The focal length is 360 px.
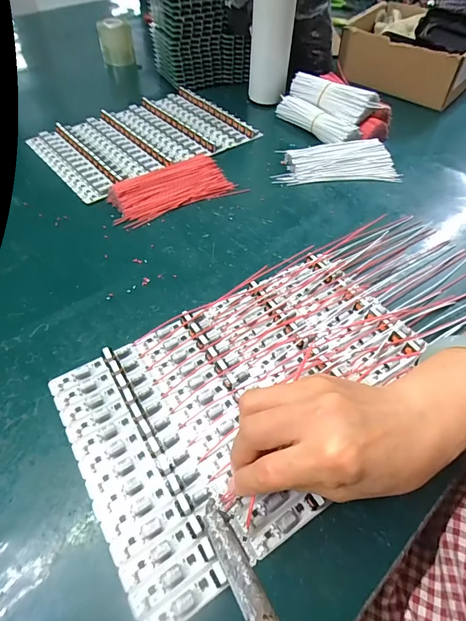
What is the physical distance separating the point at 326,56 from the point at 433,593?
0.77 metres

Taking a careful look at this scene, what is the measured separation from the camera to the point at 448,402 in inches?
8.71

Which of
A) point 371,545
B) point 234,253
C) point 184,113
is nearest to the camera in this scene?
point 371,545

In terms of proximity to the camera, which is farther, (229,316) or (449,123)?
(449,123)

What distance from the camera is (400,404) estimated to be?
219 mm

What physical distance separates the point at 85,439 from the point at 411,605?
28.7 centimetres

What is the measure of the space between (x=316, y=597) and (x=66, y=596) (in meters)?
0.15

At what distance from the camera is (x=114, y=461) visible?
0.867 ft

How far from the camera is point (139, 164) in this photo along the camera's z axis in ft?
1.64

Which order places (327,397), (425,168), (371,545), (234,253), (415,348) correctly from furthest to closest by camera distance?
(425,168)
(234,253)
(415,348)
(371,545)
(327,397)

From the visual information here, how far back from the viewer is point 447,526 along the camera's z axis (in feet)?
0.96

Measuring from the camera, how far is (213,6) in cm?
59.1

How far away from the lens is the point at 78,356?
31.7cm

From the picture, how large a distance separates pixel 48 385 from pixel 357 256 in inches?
12.82

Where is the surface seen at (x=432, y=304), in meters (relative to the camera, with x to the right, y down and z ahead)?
(0.198, -0.006, 0.361)

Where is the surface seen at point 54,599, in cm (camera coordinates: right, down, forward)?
(-10.7, 17.3, 21.7)

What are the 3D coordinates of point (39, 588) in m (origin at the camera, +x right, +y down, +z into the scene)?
(-0.117, 0.168, 0.220)

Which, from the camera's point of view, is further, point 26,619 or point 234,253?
point 234,253

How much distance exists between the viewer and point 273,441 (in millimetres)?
212

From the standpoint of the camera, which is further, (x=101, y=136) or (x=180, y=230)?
(x=101, y=136)

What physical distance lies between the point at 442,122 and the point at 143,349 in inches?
24.65

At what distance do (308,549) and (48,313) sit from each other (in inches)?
11.47

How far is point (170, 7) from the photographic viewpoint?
613mm
